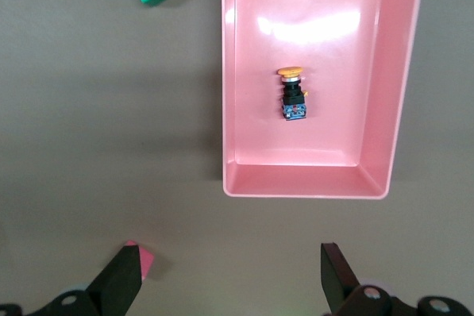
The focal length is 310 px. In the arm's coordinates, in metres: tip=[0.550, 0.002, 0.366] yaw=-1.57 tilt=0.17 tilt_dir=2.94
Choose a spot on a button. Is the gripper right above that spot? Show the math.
Button: pixel (291, 93)
Where the gripper would land: (249, 112)
Offset right in the picture: about 0.066 m
Offset up in the picture: about 0.036 m
Picture right, in the arm's axes = (cos(yaw), sin(yaw)) = (cos(-1.57), sin(-1.57)) = (0.001, -1.000)
Picture up, in the arm's axes = (-sin(yaw), cos(yaw)) = (1.000, 0.001)
Move = offset right * picture right + offset up * picture up = 0.066 * (0.001, -1.000) + 0.036 * (1.000, 0.001) = (0.036, -0.066) m
New position = tip + move = (0.550, 0.002) + (0.036, -0.066) = (0.586, -0.064) m
Length of the move = sqrt(0.036^2 + (-0.066)^2) = 0.075 m
Lined up (within 0.02 m)? 0.075 >= 0.02, so no
